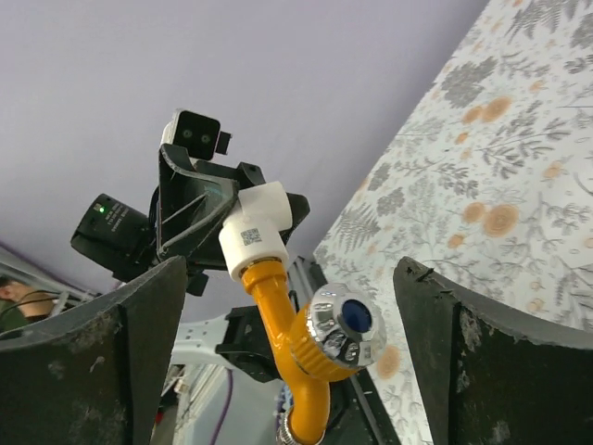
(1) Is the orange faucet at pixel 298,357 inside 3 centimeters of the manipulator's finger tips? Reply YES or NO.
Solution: NO
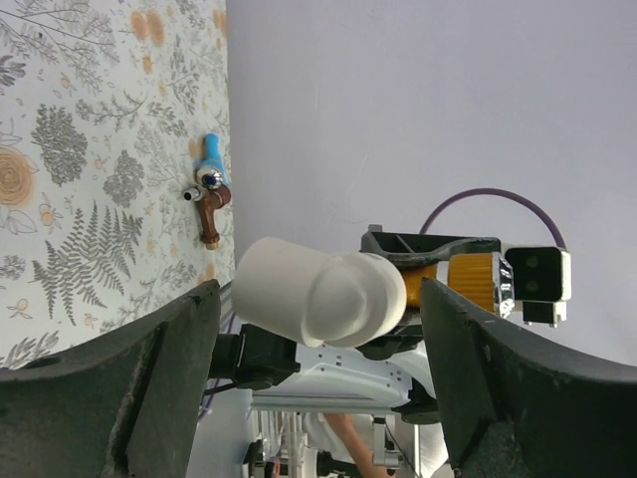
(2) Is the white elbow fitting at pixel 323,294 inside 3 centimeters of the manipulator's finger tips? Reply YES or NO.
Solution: YES
